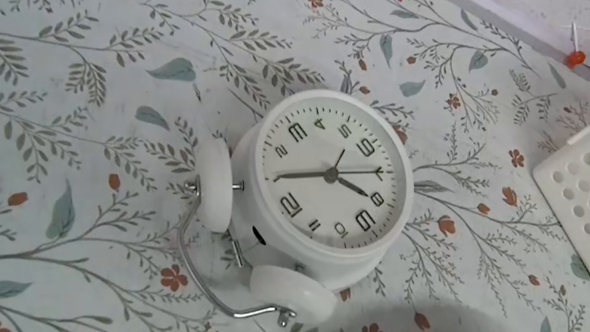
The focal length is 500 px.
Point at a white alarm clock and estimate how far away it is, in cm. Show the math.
Location: (311, 191)
Edge pixels: (234, 149), (366, 276)
Apparent span = √((366 - 234)² + (276 - 149)²) = 183 px
True span ≈ 10.2 cm
Depth = focal length × true span / apparent span = 500 × 10.2 / 183 = 27.9 cm
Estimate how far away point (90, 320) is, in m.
0.26
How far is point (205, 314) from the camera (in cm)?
27.9
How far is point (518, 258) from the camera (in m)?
0.38
